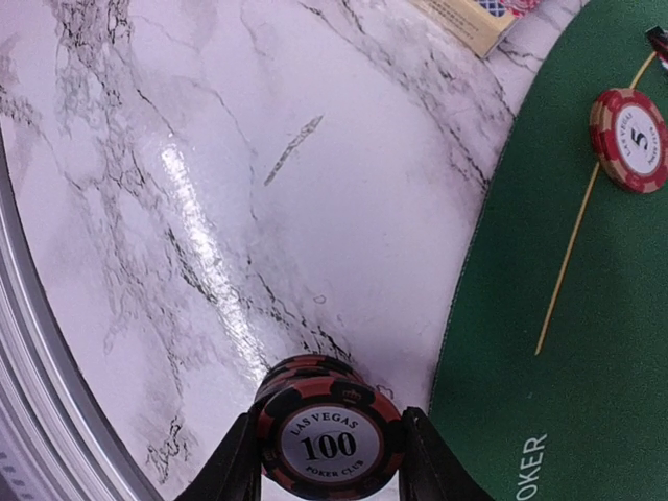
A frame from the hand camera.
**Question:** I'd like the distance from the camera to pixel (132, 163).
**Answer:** 115 millimeters.

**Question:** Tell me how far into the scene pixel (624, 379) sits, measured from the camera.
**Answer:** 111 millimeters.

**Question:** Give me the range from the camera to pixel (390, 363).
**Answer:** 116 millimeters.

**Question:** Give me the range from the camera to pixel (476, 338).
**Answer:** 112 millimeters.

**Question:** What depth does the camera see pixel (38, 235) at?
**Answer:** 119 millimeters.

